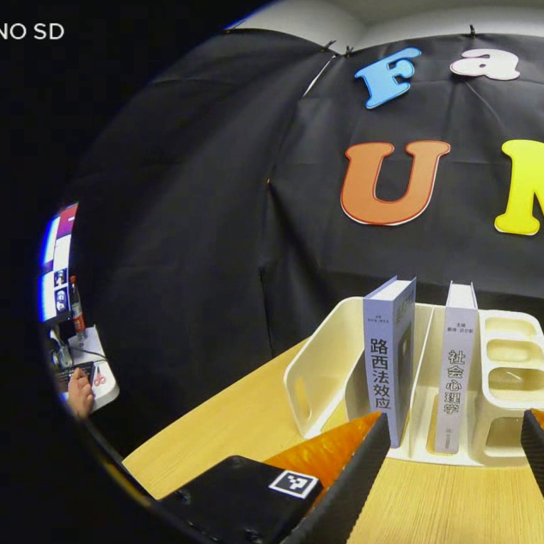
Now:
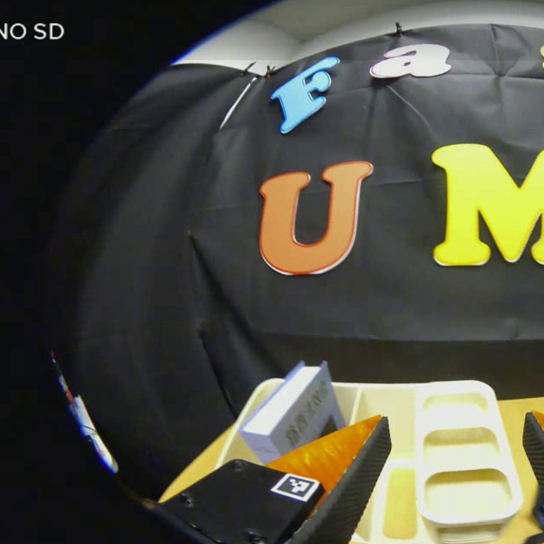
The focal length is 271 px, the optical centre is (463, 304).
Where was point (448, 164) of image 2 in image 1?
[514, 154]
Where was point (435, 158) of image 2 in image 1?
[504, 148]
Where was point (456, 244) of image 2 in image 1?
[513, 217]
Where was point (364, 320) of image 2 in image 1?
[428, 270]
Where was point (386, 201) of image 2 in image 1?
[458, 176]
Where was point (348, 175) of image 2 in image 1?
[429, 151]
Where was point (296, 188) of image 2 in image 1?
[380, 155]
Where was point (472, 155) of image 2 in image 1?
[534, 150]
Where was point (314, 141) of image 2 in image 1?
[397, 119]
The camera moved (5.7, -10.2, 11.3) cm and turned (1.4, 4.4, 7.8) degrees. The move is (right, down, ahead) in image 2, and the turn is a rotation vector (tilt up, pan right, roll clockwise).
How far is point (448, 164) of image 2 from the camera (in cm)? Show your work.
Same point in image 1: (514, 154)
Lens distortion: too large to triangulate
Estimated depth ≈ 47.9 cm
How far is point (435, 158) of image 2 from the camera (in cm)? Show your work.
Same point in image 1: (504, 148)
Lens distortion: too large to triangulate
Estimated depth ≈ 47.7 cm
